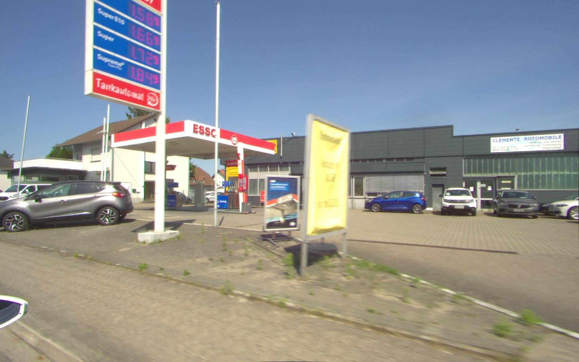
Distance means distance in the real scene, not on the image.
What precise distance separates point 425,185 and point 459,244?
1595cm

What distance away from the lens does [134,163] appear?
32.9 metres

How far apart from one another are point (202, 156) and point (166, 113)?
18.2 meters

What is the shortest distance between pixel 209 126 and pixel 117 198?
711 cm

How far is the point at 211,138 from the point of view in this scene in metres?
16.6

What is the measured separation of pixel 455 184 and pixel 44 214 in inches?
926

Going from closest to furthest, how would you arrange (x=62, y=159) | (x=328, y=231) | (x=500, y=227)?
(x=328, y=231)
(x=500, y=227)
(x=62, y=159)

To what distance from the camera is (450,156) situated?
21.8m

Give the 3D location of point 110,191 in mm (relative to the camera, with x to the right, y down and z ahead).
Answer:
(-6375, 177, 10520)

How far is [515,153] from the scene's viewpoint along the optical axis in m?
20.4

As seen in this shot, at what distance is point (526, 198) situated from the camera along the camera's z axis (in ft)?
52.6

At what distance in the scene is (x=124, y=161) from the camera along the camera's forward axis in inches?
1261

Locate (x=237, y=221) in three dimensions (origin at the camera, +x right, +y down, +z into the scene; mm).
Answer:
(-2244, 1458, 12688)

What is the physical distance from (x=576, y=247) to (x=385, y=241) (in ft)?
14.4

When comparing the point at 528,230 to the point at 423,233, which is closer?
the point at 423,233

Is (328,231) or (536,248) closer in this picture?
(328,231)

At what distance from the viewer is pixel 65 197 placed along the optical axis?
10.0m

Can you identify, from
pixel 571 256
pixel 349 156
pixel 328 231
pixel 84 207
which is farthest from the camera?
pixel 84 207

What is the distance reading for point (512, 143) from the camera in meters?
20.3

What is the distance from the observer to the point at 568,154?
19329 mm

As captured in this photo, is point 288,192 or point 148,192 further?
point 148,192

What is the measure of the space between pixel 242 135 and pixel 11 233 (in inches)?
476

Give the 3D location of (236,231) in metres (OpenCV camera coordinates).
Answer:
(-1.53, 1.24, 8.47)
